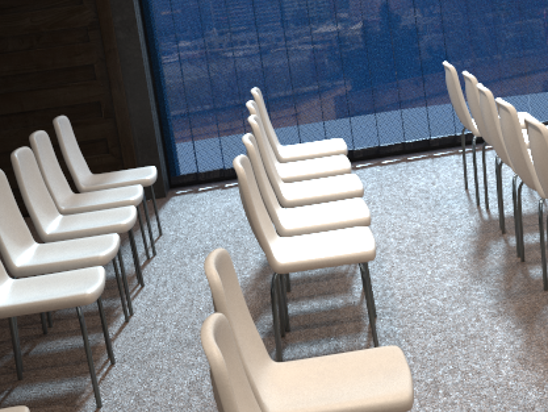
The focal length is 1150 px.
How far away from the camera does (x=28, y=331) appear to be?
6137 mm

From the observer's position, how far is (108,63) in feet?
28.6

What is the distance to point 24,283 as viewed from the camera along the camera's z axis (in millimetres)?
5208

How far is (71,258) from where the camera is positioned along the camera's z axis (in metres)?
5.49

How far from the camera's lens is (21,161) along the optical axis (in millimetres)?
6222

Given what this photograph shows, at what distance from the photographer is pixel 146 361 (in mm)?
5382

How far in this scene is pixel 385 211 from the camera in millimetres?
7442

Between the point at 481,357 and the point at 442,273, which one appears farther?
the point at 442,273

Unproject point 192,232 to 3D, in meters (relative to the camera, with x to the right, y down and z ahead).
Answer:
(-0.53, 0.17, 7.70)

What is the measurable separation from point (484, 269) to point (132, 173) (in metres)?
2.62

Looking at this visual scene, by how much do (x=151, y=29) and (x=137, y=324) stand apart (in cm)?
350

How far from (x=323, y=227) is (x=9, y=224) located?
154 centimetres

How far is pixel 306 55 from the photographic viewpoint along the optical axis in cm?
893

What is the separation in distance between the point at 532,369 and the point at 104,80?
5060 mm

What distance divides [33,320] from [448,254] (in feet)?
7.31

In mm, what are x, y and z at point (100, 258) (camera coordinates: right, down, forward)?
(-788, 236, 5454)

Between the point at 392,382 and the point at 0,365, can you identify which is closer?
the point at 392,382

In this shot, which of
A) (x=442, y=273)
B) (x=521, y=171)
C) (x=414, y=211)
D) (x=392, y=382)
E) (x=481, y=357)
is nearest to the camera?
(x=392, y=382)

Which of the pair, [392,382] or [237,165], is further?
[237,165]

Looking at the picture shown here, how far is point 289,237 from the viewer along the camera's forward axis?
5.24m

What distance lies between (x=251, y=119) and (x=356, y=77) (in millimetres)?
3040

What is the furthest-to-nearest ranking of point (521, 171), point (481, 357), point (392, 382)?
point (521, 171) > point (481, 357) > point (392, 382)

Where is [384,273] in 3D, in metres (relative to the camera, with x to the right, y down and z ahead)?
(0.59, 0.35, 6.11)
